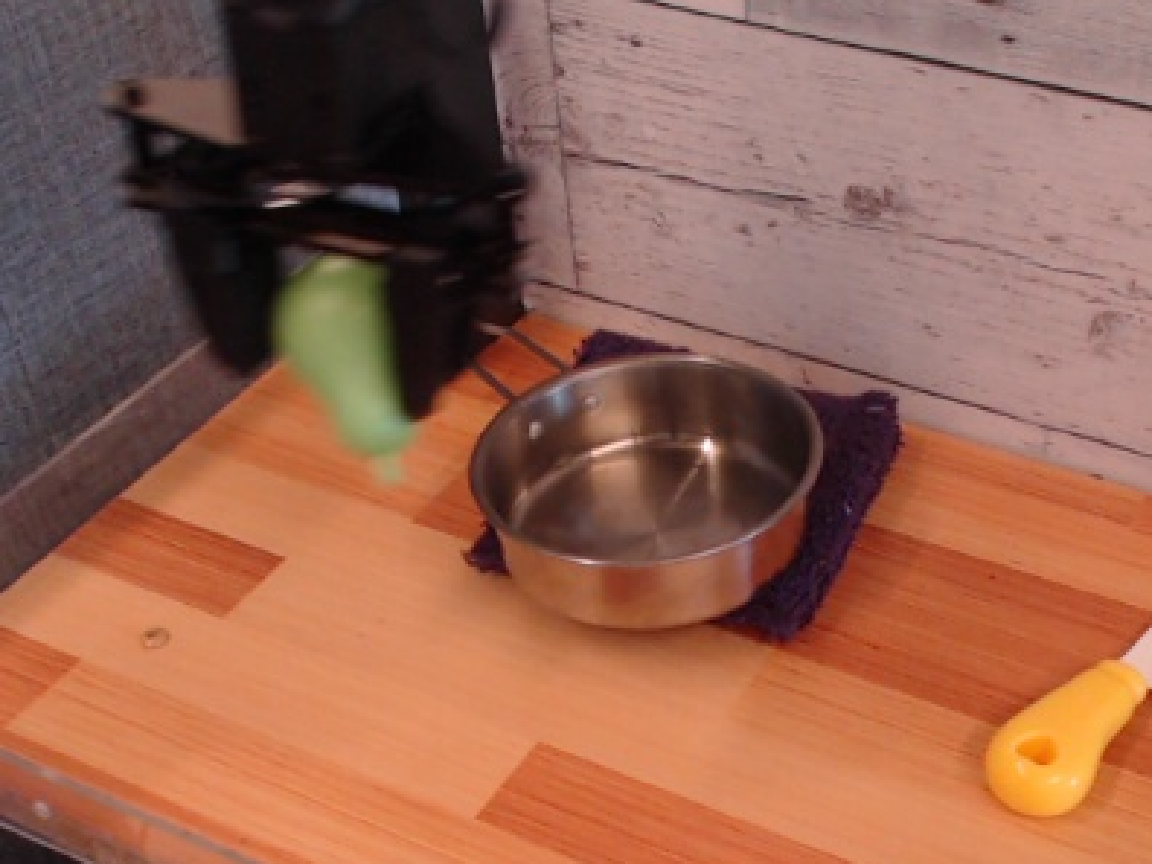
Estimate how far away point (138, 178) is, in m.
0.421
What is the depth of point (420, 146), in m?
0.405
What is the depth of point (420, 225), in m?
0.407
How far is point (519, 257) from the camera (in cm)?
40.9
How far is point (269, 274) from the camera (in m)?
0.446
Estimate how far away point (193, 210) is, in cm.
41.1
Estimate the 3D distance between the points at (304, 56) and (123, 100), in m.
0.059
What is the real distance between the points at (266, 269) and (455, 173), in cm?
7.3
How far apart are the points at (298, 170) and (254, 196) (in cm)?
2.8
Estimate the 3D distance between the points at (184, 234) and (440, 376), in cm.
6.7
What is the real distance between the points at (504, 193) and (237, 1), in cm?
6.6
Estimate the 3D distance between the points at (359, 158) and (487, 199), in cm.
3.0
